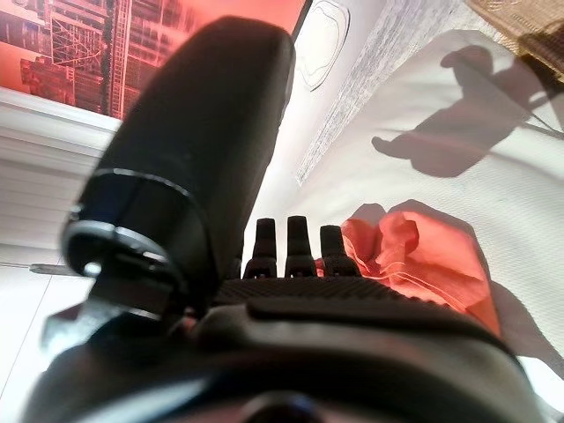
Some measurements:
How far away does point (540,373) sit from the point where this was shot (cm)?
21.5

